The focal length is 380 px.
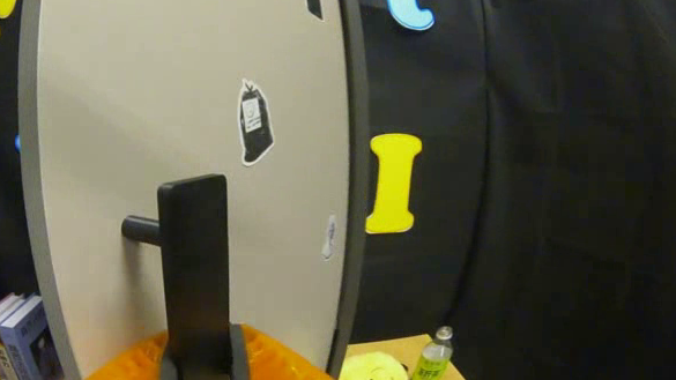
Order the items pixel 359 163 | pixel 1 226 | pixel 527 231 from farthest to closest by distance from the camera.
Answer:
pixel 527 231 > pixel 1 226 > pixel 359 163

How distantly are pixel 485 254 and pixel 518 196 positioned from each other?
22.5 centimetres

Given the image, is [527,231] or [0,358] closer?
[0,358]

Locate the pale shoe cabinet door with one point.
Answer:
(177, 84)

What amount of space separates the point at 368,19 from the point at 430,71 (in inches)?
9.10

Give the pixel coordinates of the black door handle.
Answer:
(195,292)

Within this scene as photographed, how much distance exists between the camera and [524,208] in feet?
3.362

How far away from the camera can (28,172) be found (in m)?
0.087

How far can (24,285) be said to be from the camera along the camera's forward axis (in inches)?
26.79

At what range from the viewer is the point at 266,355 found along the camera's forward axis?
11.9cm

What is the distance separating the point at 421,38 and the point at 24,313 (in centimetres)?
117.9

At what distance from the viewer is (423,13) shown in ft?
3.111

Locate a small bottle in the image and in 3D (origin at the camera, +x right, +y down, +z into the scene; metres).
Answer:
(431, 362), at (0.203, 0.361, 0.636)

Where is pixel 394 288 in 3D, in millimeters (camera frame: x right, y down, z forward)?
(181, 323, 1081)

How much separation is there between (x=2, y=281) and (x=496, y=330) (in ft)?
4.705

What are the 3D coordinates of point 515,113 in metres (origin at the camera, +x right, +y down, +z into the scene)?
(0.546, -0.235, 1.020)

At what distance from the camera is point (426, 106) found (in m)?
1.002

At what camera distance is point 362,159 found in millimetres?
398

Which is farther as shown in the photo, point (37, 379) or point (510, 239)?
point (510, 239)

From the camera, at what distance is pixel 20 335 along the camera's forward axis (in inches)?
16.86
